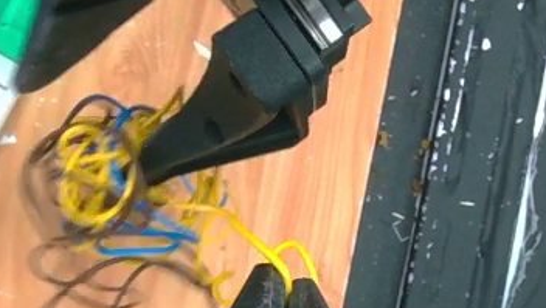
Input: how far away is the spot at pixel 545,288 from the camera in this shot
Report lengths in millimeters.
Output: about 417 mm
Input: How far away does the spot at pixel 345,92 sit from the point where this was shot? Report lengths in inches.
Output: about 17.0 in
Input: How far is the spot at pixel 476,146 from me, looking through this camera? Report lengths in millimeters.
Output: about 430 mm
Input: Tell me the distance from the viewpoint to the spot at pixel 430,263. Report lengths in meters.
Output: about 0.421 m
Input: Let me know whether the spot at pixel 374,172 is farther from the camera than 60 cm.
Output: nope
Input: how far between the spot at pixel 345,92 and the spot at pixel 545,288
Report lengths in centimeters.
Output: about 17.9 cm
